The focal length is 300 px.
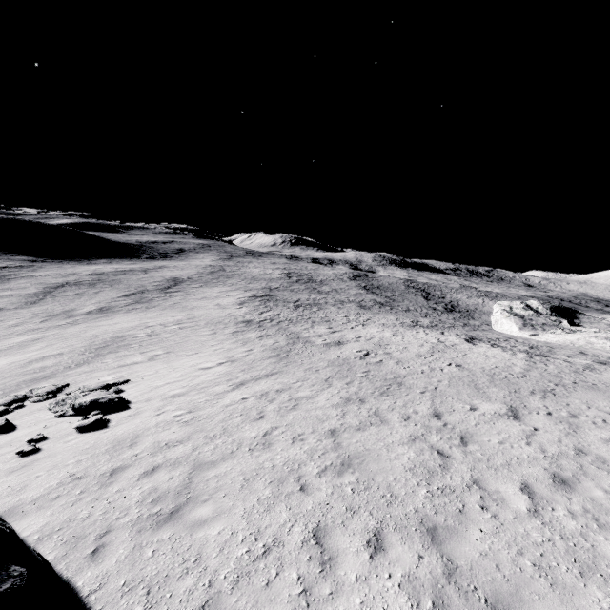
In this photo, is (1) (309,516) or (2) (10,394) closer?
(1) (309,516)

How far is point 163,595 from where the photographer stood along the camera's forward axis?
4.85 m

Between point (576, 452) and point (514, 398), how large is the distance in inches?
173

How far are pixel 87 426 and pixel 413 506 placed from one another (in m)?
11.6

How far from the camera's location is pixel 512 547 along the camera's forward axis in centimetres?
552

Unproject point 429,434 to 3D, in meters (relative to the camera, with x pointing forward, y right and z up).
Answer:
(9.70, 3.96, -4.11)

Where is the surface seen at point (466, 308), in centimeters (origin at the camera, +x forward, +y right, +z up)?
(6738, 3569, -74)

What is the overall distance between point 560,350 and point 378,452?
27.3m

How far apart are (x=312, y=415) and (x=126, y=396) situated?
9.28 meters

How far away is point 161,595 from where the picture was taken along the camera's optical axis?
15.9 ft

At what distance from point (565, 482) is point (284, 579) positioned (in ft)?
23.0

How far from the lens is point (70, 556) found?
569cm

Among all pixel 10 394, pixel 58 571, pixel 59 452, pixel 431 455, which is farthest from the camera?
pixel 10 394

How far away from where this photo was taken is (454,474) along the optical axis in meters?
7.66

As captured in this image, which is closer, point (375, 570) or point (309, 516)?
point (375, 570)

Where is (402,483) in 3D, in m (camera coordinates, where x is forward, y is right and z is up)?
(7.29, 2.33, -4.27)

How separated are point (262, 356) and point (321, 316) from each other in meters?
20.8

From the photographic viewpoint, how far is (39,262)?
237 feet

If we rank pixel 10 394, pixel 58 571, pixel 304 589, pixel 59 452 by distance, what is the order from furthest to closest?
pixel 10 394 → pixel 59 452 → pixel 58 571 → pixel 304 589

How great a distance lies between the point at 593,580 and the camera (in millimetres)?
4906

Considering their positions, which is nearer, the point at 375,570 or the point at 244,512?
the point at 375,570

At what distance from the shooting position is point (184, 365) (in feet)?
63.3

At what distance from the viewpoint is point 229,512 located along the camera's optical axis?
654 cm
